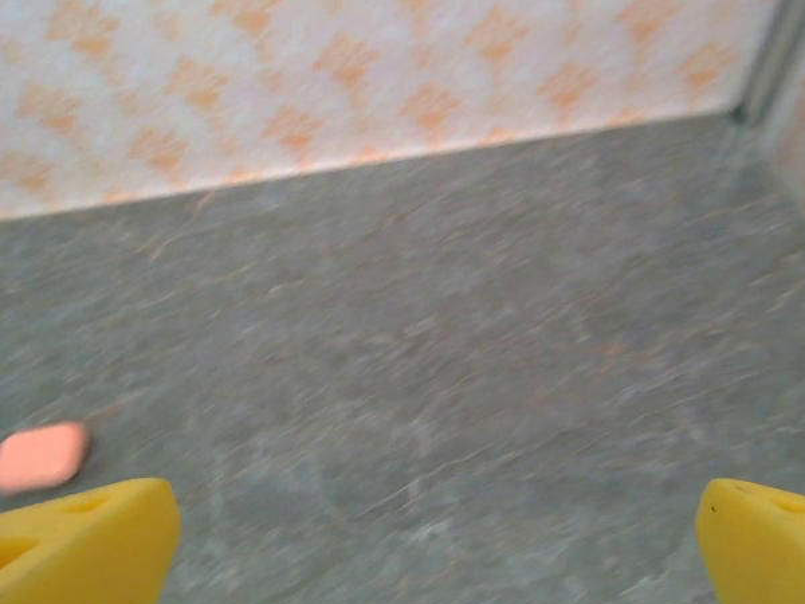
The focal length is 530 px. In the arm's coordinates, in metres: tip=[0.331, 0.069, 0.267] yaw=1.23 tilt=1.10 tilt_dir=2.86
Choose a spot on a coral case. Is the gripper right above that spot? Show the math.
Coral case: at (43, 455)
Spot straight below the gripper: below the picture
Offset right in the picture ≈ -0.307 m
Offset up in the picture ≈ 0.109 m
Picture right, in the arm's axes = (cos(yaw), sin(yaw)) = (cos(1.23), sin(1.23)) = (0.334, 0.942)
Picture up, in the arm's axes = (-sin(yaw), cos(yaw)) = (-0.942, 0.334)
Move = offset right × picture right + offset up × picture up = -0.307 × (0.334, 0.942) + 0.109 × (-0.942, 0.334) = (-0.205, -0.253) m
Target = tip + move = (0.331, 0.069) + (-0.205, -0.253) = (0.126, -0.184) m
Length of the move = √((-0.205)² + (-0.253)²) = 0.326 m
Lined up (within 0.02 m)? 0.326 ≥ 0.02, so no
